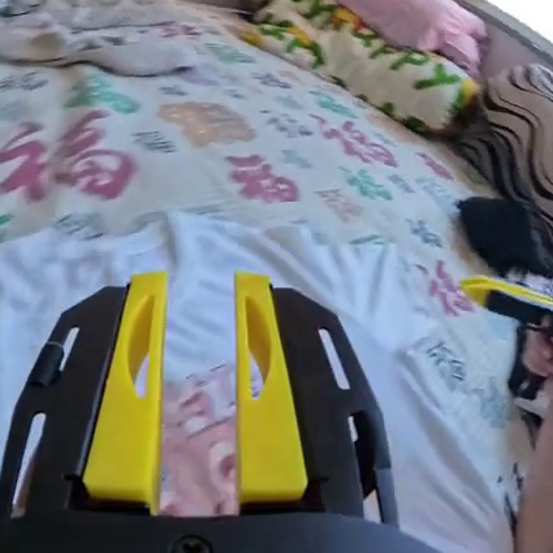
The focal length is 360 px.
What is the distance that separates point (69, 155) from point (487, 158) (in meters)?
1.267

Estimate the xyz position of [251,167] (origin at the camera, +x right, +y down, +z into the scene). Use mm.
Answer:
(-36, -174, 567)

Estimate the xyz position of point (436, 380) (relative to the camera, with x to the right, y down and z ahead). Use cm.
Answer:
(20.3, 12.8, 43.1)

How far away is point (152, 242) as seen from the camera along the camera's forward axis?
0.376m

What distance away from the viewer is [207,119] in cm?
62.9

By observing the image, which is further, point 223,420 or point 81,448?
point 223,420

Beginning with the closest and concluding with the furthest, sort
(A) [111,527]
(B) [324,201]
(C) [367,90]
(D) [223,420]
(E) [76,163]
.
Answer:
(A) [111,527] < (D) [223,420] < (E) [76,163] < (B) [324,201] < (C) [367,90]

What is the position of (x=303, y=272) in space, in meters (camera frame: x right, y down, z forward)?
(0.033, -0.005, 0.434)

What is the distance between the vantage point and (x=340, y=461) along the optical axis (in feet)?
0.226

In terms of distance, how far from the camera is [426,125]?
1.082 m

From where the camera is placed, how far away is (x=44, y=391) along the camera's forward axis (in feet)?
0.228

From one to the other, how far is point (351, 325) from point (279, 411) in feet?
1.160

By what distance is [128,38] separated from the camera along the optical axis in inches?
26.44

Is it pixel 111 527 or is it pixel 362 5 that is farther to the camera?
pixel 362 5

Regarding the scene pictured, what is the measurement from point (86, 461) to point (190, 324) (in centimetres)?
27.9

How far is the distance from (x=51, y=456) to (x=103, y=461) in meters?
0.011

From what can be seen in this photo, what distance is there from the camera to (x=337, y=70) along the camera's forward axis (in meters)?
1.135

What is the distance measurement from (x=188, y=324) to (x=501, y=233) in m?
0.656

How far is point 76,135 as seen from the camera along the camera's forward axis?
0.445m

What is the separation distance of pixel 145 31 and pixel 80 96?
1.743 feet

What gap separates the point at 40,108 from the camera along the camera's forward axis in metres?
0.474

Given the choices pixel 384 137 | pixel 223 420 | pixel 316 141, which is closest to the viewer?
pixel 223 420

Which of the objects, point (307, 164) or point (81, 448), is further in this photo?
point (307, 164)
